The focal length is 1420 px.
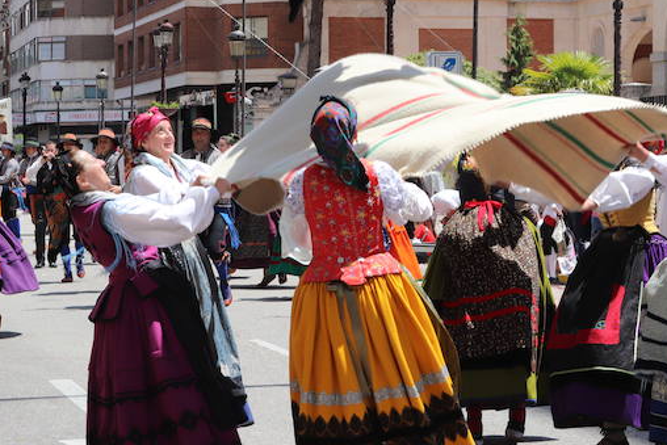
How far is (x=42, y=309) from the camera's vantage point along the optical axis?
16850 millimetres

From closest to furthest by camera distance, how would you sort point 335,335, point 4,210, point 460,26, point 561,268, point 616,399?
point 335,335 < point 616,399 < point 561,268 < point 4,210 < point 460,26

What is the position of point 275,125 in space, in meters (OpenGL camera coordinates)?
(-0.29, 0.49, -7.11)

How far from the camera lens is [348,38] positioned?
5199cm

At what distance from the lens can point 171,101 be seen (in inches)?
2346

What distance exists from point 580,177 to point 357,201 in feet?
6.29

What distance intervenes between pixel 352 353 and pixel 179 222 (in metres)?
1.04

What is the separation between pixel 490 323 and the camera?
323 inches

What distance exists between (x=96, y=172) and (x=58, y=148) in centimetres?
1576

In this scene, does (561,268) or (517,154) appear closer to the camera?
(517,154)

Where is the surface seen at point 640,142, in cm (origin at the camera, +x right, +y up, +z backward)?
(172, 45, -796)

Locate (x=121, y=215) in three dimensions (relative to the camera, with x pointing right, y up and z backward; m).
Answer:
(-1.03, 0.03, -6.94)

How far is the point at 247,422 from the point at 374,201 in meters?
1.48

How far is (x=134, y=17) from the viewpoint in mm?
62055

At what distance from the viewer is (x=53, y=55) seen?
7431cm

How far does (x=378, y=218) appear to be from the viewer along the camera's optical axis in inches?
267

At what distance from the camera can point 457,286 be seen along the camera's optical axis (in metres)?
8.27

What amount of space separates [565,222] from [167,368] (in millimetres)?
12647

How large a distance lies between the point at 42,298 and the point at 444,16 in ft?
115

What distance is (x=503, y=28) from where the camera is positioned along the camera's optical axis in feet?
169

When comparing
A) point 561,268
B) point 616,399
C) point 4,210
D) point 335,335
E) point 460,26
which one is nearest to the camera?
point 335,335

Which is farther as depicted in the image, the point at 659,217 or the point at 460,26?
the point at 460,26

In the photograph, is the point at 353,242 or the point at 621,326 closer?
the point at 353,242
